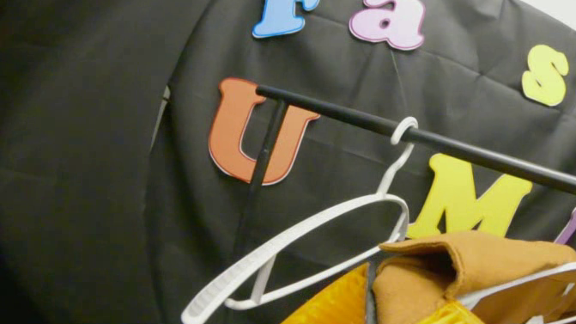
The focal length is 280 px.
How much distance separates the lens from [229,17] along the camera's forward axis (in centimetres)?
70.8

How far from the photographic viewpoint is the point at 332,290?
11.1 cm

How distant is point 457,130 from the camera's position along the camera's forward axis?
0.579 metres

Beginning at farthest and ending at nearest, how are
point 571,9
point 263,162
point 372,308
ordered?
1. point 571,9
2. point 263,162
3. point 372,308

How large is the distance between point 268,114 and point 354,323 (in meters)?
0.640

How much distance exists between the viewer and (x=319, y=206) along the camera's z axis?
2.175 ft

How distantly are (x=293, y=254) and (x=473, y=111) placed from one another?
0.630 metres

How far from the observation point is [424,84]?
60.3 centimetres

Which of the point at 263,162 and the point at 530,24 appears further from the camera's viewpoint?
the point at 530,24

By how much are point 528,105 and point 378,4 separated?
55.0 cm

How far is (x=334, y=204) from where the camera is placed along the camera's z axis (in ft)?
2.144

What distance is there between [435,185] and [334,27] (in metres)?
0.545

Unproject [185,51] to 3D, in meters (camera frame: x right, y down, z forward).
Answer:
(-0.326, -0.342, 0.711)

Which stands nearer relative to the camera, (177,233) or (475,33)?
(475,33)

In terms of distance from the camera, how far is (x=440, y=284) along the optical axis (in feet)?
0.326

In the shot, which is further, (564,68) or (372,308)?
(564,68)

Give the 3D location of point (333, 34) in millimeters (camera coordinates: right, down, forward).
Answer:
(101, -386, 663)

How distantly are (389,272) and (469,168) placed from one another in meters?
0.594

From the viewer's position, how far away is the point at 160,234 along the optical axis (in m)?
0.773

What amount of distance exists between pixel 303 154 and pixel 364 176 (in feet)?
0.524

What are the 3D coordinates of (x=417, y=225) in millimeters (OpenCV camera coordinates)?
(304, 183, 600)

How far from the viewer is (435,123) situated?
596 millimetres

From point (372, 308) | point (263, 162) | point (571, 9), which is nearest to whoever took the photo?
point (372, 308)
